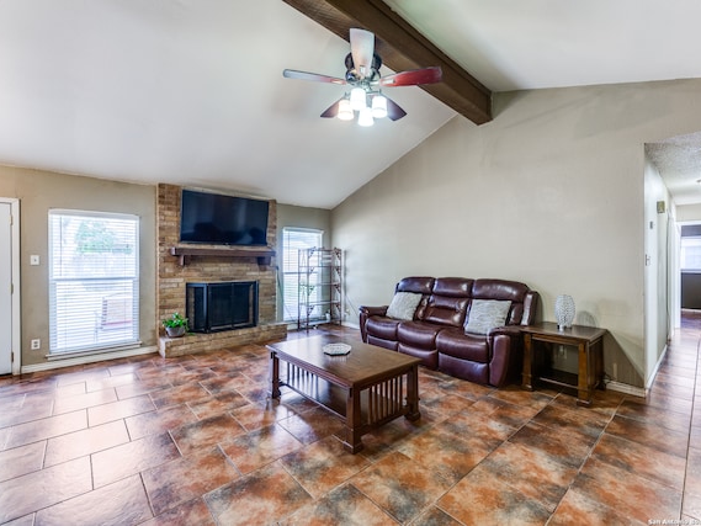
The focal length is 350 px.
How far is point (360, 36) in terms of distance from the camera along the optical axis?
8.23 feet

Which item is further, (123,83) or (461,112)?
(461,112)

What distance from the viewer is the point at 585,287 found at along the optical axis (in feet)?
11.7

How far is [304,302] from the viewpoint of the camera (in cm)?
655

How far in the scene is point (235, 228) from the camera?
216 inches

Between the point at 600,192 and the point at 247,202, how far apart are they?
15.5 feet

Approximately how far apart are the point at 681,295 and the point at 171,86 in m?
11.7

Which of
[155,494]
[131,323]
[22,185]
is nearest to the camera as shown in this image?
[155,494]

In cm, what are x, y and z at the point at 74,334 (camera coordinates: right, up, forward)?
(-341, -89, 437)

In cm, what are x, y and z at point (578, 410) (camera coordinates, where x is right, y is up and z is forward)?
(197, -127, 292)

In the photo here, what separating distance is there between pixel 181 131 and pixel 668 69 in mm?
4673

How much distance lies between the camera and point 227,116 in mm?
3803

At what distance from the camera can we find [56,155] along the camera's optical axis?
12.9 ft

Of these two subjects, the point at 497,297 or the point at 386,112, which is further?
the point at 497,297

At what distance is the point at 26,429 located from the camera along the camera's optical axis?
272cm

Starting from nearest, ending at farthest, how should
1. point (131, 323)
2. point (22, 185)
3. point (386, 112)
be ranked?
point (386, 112) → point (22, 185) → point (131, 323)

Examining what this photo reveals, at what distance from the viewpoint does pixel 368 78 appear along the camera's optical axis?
2.80 meters

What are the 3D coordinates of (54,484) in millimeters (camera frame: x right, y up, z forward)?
(-1723, -1296, 2065)

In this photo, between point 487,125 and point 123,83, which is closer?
point 123,83

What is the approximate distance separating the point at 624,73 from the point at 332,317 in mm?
5510

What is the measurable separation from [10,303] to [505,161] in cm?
596

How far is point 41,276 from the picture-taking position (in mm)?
4143

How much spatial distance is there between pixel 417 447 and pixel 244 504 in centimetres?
116
